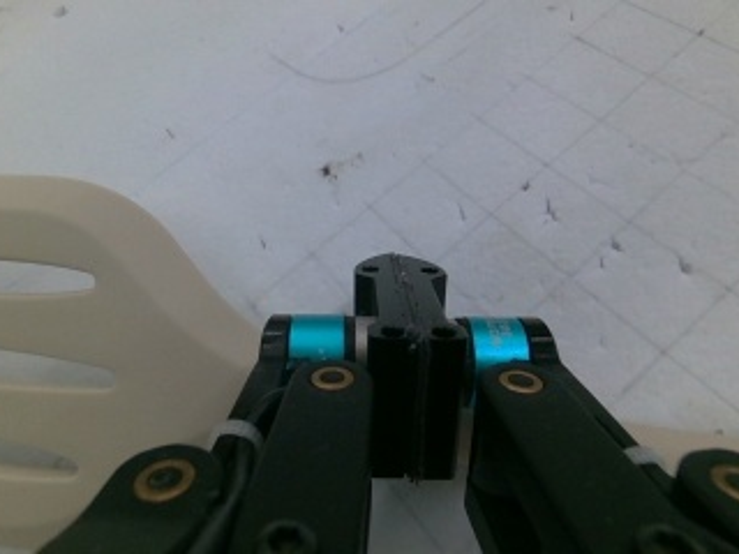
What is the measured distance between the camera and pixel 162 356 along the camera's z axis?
0.088 meters

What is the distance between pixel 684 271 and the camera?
11.1 cm

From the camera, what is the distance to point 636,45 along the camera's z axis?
141 millimetres

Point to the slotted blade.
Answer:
(31,347)

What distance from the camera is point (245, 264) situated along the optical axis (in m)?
0.131

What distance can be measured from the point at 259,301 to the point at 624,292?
84 mm

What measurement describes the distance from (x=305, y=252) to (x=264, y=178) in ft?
0.095

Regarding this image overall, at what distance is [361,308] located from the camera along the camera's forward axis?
9.2 cm

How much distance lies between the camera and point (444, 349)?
2.89 inches

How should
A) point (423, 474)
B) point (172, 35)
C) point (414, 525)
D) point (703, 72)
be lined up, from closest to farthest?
point (423, 474), point (414, 525), point (703, 72), point (172, 35)

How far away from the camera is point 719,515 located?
0.049 m

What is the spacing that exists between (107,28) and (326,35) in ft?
0.308

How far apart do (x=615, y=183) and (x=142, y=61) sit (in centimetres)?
16.2

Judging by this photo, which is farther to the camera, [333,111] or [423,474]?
[333,111]

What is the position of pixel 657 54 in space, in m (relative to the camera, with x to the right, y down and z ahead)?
(0.078, -0.060, 0.138)

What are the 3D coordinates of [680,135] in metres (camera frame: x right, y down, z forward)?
(0.076, -0.035, 0.126)

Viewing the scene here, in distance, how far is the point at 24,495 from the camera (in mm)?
89

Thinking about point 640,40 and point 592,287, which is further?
point 640,40
